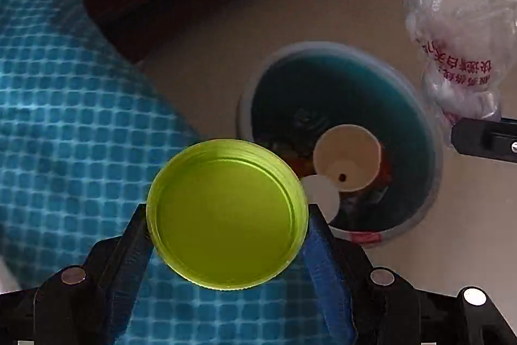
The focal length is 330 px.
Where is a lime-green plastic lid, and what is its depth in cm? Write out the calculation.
Pixel: (227, 214)
Opposite edges: (146, 215), (308, 215)
Apparent size = 308 - 146 = 162 px
True size ≈ 5.8 cm
Distance = focal length * true size / apparent size = 330 * 5.8 / 162 = 11.8 cm
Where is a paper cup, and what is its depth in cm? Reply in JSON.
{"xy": [346, 157], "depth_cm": 33.5}
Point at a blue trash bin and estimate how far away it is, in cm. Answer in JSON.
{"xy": [420, 206], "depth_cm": 28.9}
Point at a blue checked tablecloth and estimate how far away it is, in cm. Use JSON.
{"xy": [17, 70], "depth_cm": 20.7}
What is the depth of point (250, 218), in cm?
12.2
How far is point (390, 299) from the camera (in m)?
0.07
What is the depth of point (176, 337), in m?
0.15
